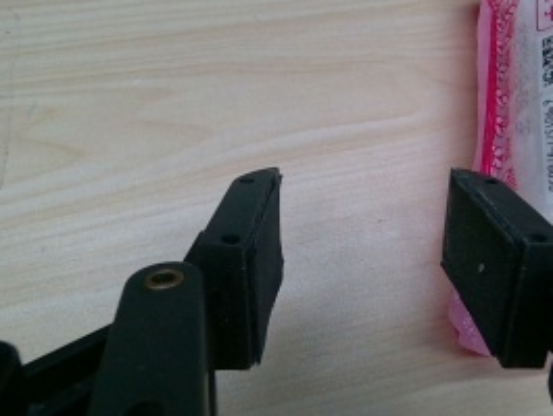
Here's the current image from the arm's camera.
Point (247, 197) sits 9 cm from the camera.
Between point (453, 331) and point (353, 337), the distance is 3 cm.
Of point (222, 274) and point (184, 109), the camera is farther from point (184, 109).
The camera depth at point (441, 341) is 12 cm.
The range from the camera to point (303, 325) is 12 cm.
Measured from the camera, point (353, 337) is 12 cm away.
The estimated depth of point (453, 331) from the camera is 12 cm.
Point (441, 341) and point (303, 325) are 4 cm apart.
